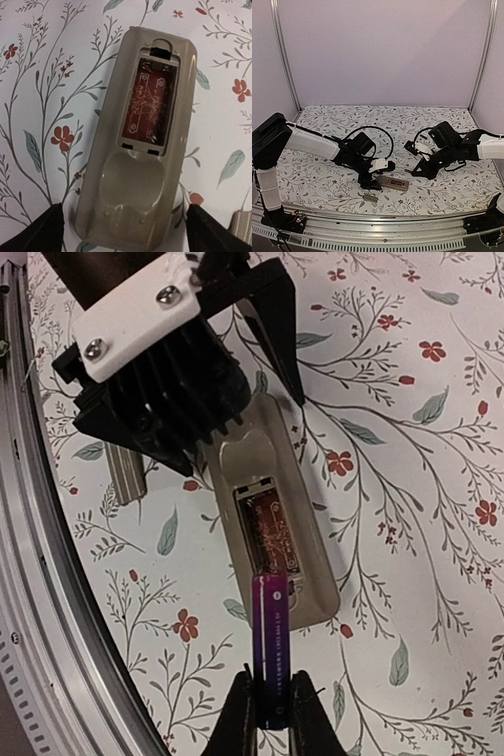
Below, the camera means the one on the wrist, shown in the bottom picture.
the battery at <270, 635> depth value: 0.088 metres.
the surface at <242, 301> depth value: 0.167 metres.
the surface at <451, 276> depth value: 0.193 metres.
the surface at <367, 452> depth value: 0.192 metres.
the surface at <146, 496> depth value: 0.231 metres.
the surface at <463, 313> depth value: 0.187 metres.
